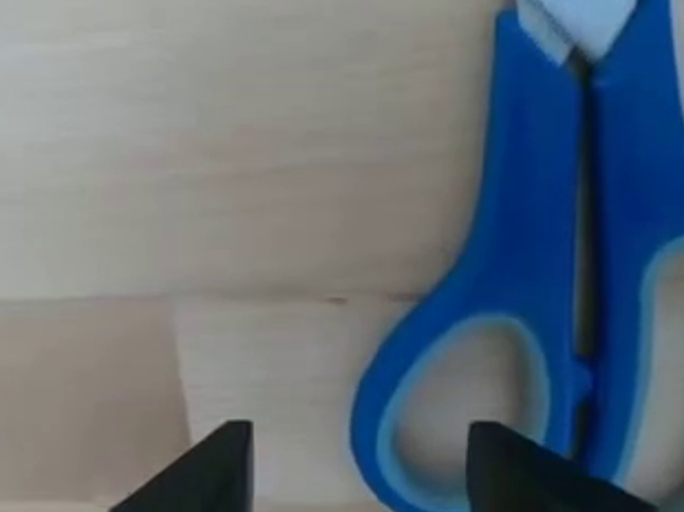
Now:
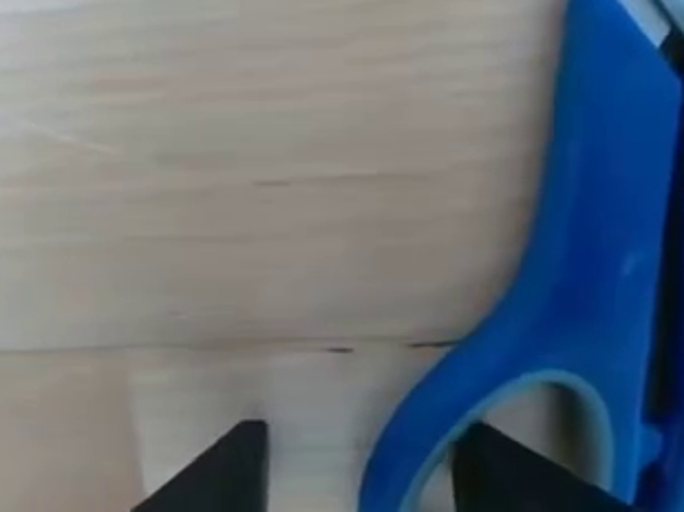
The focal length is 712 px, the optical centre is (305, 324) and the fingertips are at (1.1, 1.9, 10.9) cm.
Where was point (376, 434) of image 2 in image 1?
[362, 372]
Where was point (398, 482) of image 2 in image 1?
[378, 411]
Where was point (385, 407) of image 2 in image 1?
[368, 348]
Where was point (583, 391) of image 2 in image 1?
[525, 338]
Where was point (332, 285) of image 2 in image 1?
[326, 248]
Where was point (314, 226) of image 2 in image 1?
[312, 201]
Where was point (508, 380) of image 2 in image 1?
[464, 328]
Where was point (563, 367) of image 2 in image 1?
[507, 316]
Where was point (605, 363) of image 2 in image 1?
[540, 312]
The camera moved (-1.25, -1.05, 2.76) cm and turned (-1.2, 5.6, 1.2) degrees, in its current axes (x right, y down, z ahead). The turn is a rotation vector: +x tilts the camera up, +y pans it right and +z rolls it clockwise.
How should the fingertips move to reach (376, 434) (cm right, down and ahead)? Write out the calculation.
In image 1: (362, 372)
Lens distortion: small
Without the rotation = (362, 372) rotated by (1.2, -5.6, -1.2) degrees = (293, 356)
Parallax in x = 293 − 376 = -83 px
Pixels from centre = 293 − 305 = -12 px
Depth = (focal length × move right − pixels from centre × move ahead) ÷ parallax = (712 × (-1.25) − (-12) × 2.76) ÷ (-83) = (-890 − (-33.12)) ÷ (-83) = -856.88 ÷ (-83) = 10.3 cm
Right of the camera = (x − centre x) × depth ÷ focal length = (376 − 305) × 10.3 ÷ 712 = 1.0 cm
Down from the camera = (y − centre y) × depth ÷ focal length = (434 − 324) × 10.3 ÷ 712 = 1.6 cm
From the fingertips = (right, down, depth) − fingertips = (1.0, 1.6, 10.3) − (1.1, 1.9, 10.9) = (-0.1, -0.3, -0.6) cm
Between the fingers? yes
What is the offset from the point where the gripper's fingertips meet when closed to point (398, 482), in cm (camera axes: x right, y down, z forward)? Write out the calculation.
In image 1: (378, 411)
Lens distortion: small
Without the rotation = (378, 411) rotated by (1.2, -5.6, -1.2) degrees = (310, 395)
Parallax in x = 310 − 398 = -88 px
Pixels from centre = 310 − 305 = 5 px
Depth = (focal length × move right − pixels from centre × move ahead) ÷ parallax = (712 × (-1.25) − 5 × 2.76) ÷ (-88) = (-890 − 13.8) ÷ (-88) = -903.8 ÷ (-88) = 10.3 cm
Right of the camera = (x − centre x) × depth ÷ focal length = (398 − 305) × 10.3 ÷ 712 = 1.3 cm
Down from the camera = (y − centre y) × depth ÷ focal length = (482 − 324) × 10.3 ÷ 712 = 2.3 cm
From the fingertips = (right, down, depth) − fingertips = (1.3, 2.3, 10.3) − (1.1, 1.9, 10.9) = (0.2, 0.4, -0.6) cm
Between the fingers? yes
